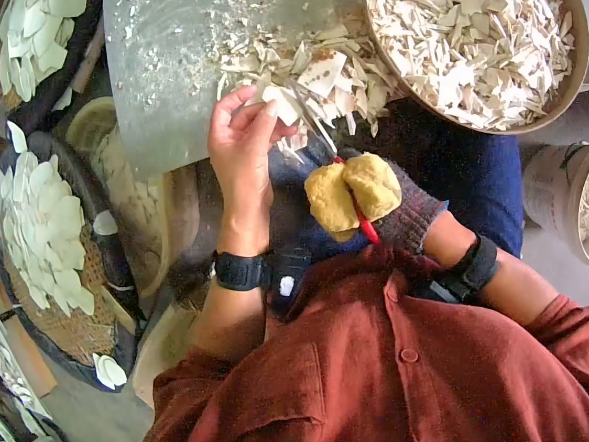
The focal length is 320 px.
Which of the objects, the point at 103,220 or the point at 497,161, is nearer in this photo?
the point at 497,161

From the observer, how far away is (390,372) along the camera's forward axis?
208 millimetres

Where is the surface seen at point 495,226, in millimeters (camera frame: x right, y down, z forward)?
(246, 12, 343)

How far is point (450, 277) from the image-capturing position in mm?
314

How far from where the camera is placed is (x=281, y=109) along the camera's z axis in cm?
31.0

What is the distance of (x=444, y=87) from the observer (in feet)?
0.967

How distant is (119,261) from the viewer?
810 millimetres

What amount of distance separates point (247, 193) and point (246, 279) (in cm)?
8.4

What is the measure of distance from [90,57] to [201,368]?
91.3 centimetres

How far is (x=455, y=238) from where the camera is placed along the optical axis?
0.897 feet

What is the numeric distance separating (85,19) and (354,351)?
1.026 meters

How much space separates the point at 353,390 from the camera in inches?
8.02

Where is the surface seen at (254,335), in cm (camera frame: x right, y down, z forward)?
(-4.3, 12.2, 33.0)

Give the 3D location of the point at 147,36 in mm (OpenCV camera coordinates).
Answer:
(-219, -259, 380)

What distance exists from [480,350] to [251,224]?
0.225 m

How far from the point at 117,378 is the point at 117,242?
1.574ft

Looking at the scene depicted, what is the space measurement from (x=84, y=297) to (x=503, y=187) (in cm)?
106.2

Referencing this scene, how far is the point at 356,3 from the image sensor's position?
0.321 metres

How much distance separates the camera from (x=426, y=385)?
187mm
